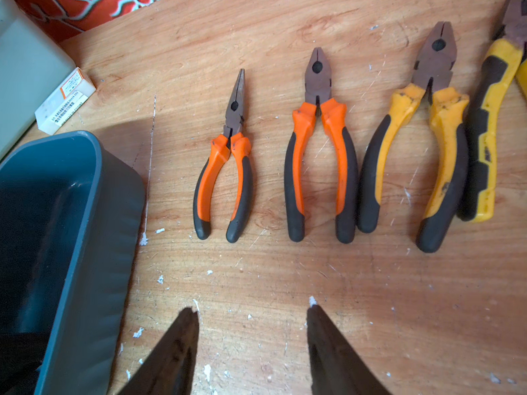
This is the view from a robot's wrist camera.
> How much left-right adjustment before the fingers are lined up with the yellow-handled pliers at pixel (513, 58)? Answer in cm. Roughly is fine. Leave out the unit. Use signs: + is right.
18
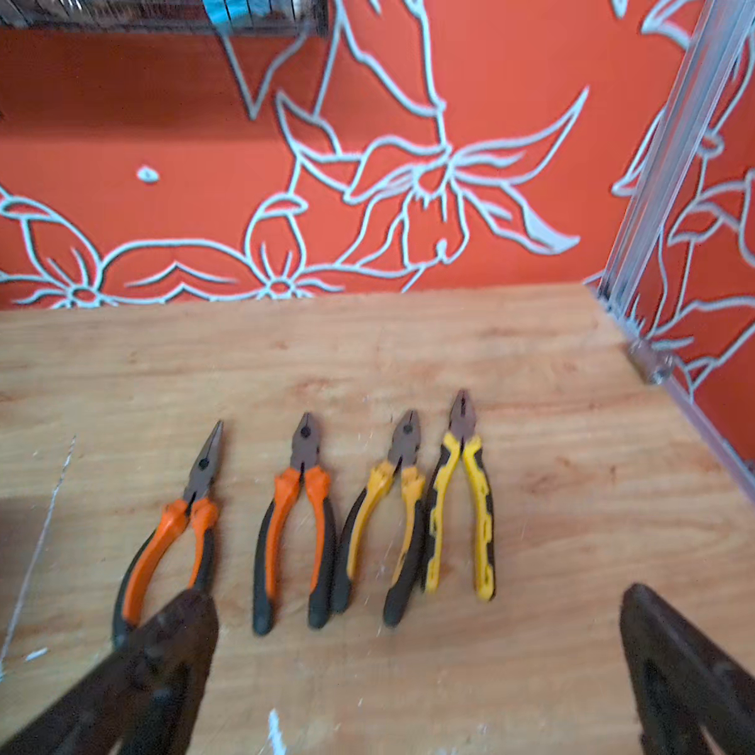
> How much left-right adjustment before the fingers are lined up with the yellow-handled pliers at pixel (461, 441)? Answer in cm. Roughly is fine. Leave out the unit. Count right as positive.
4
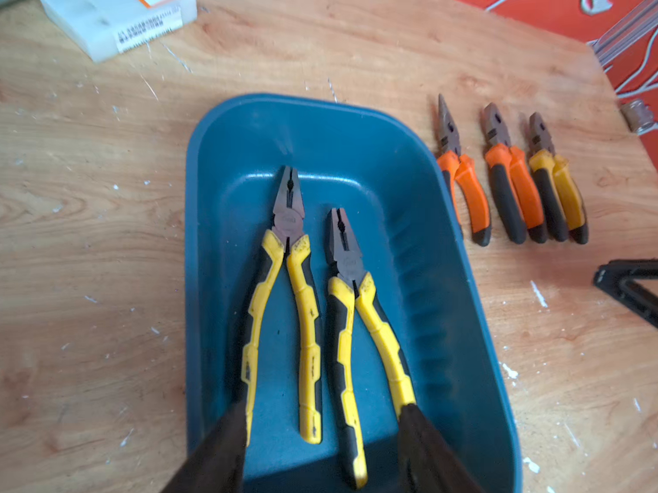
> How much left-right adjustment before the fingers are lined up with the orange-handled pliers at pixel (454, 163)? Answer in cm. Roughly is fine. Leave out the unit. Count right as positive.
13
